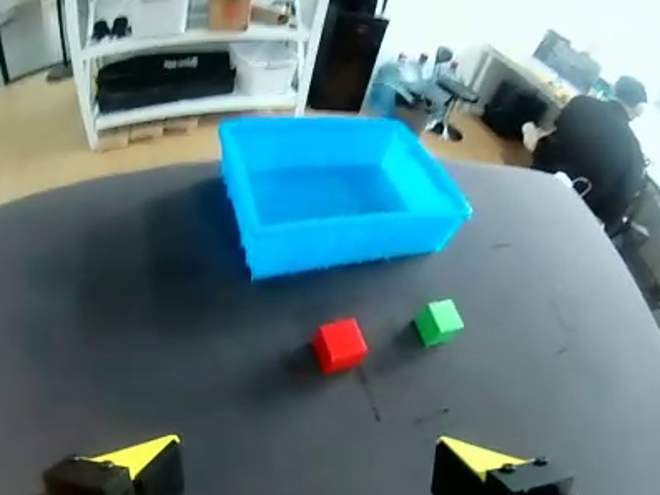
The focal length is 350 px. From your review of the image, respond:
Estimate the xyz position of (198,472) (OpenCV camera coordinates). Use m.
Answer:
(-0.092, 0.154, 0.194)

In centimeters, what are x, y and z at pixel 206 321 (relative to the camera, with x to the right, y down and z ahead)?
(-10.2, 5.9, 27.3)

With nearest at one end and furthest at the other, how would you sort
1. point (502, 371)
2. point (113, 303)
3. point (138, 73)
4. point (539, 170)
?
point (113, 303)
point (502, 371)
point (138, 73)
point (539, 170)

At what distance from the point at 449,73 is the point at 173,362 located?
249.1 cm

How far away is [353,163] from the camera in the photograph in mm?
449

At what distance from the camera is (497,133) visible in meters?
2.516

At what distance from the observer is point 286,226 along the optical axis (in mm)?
265

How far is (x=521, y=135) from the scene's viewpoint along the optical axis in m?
2.490

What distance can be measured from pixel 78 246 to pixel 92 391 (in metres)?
0.157

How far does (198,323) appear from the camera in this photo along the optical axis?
27.1cm

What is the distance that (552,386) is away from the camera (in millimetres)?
312

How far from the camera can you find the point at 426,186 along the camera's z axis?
396mm

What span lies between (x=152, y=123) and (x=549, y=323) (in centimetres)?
182.5

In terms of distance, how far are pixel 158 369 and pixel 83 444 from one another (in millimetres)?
88

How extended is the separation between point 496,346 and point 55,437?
416 millimetres

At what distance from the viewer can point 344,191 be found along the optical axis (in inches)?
16.26

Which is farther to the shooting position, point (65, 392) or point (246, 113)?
point (246, 113)

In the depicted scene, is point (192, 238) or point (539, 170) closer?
point (192, 238)

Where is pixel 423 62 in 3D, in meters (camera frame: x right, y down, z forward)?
(0.614, -1.244, 2.025)

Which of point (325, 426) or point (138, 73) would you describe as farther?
point (138, 73)

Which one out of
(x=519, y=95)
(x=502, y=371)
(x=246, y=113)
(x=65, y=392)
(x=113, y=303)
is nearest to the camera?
(x=65, y=392)

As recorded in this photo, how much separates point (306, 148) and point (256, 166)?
6.2 cm

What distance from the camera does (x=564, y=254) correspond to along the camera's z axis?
18.95 inches
